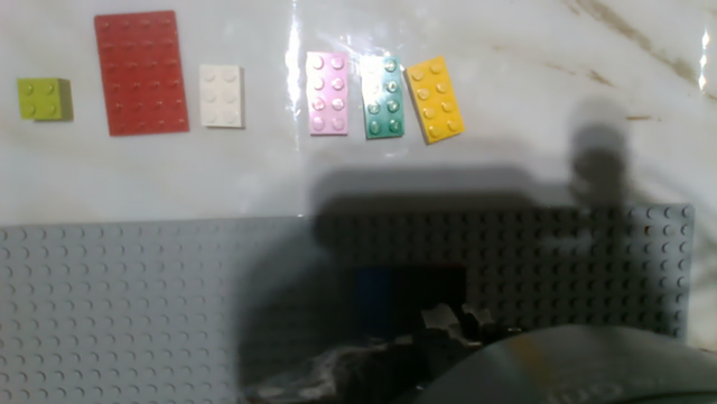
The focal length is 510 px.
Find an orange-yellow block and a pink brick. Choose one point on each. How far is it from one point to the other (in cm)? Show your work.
Orange-yellow block: at (427, 74), depth ≈ 20.8 cm
Pink brick: at (327, 65), depth ≈ 20.6 cm
Gap across the image ≈ 4.1 cm
Depth gap = 20.8 - 20.6 = 0.2 cm
Total distance = √(gap across the image² + depth gap²) = √(4.1² + 0.2²) = 4.1 cm
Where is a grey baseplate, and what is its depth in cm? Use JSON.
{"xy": [160, 312], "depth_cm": 22.3}
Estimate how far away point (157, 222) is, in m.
0.217
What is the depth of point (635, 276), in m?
0.229
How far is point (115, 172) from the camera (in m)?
0.215
